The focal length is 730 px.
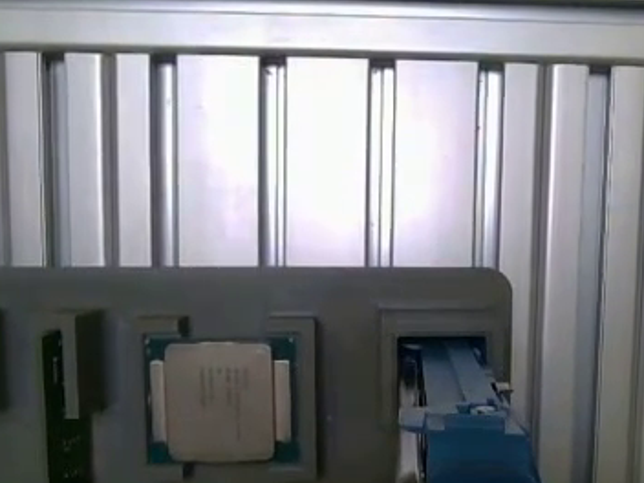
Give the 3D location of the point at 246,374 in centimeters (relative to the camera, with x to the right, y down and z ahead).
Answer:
(-2.6, 4.5, 24.8)

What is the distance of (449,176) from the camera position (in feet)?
0.863

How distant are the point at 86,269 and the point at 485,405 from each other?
0.165 meters

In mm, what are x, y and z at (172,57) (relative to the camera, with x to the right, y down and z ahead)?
(-53, -65, 273)

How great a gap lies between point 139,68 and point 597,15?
0.166 m

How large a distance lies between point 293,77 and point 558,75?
0.095 m

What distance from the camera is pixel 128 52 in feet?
0.901

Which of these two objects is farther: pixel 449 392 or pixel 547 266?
pixel 547 266

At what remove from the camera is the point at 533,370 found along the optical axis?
26.0 cm

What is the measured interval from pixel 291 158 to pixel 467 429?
0.155 m

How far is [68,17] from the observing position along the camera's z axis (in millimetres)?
276

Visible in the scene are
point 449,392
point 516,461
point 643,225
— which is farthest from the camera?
point 643,225

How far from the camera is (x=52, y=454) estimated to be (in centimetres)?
24.4

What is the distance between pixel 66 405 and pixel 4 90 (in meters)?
0.116

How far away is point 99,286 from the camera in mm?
265

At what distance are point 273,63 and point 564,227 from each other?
121 mm

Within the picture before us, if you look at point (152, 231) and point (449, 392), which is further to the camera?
point (152, 231)

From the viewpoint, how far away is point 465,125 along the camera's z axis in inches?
10.33

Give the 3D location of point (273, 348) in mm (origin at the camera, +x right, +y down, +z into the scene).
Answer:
(-16, 37, 250)

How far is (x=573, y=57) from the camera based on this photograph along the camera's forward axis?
10.19 inches

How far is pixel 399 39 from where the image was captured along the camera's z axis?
264mm

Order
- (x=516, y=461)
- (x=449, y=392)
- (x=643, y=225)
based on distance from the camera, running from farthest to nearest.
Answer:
(x=643, y=225), (x=449, y=392), (x=516, y=461)
